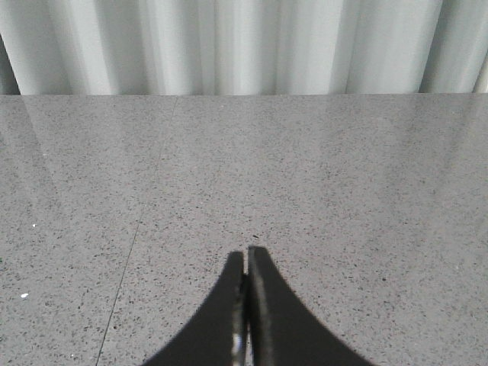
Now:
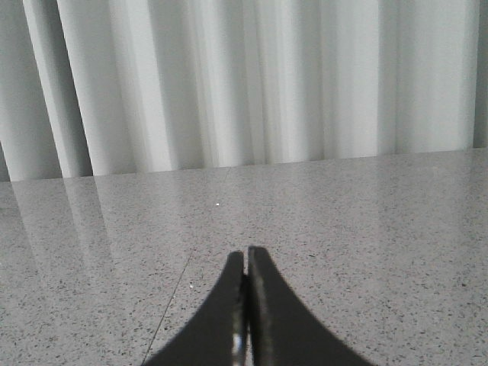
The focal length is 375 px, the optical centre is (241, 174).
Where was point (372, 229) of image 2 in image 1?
[313, 202]
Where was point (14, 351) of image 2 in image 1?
out of view
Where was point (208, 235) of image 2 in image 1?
[155, 203]
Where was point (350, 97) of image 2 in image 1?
[309, 29]
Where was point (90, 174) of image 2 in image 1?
[16, 93]
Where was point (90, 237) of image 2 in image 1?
[26, 196]
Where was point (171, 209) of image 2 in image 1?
[114, 159]
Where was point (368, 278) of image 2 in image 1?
[304, 268]
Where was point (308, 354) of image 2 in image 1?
on the gripper
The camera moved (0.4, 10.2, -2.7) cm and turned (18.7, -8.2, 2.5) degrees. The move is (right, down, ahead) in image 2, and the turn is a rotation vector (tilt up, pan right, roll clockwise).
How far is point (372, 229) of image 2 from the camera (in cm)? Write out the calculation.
Same point in image 1: (313, 202)
Lens distortion: small
With the camera's turn undone = (313, 202) rotated by (-18.7, 8.2, -2.5) degrees = (384, 332)
Shift in y = 332 - 229 = 103 px
Pixels from centre = 332 - 174 = 158 px
Depth = (focal length * move down - pixels from centre * move ahead) / shift = (375 * 10.2 - 158 * (-2.7)) / 103 = (3825 - (-426.6)) / 103 = 4251.6 / 103 = 41.3 cm
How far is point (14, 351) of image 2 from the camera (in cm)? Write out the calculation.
Same point in image 1: out of view, so can't triangulate
Estimated depth: about 27.5 cm
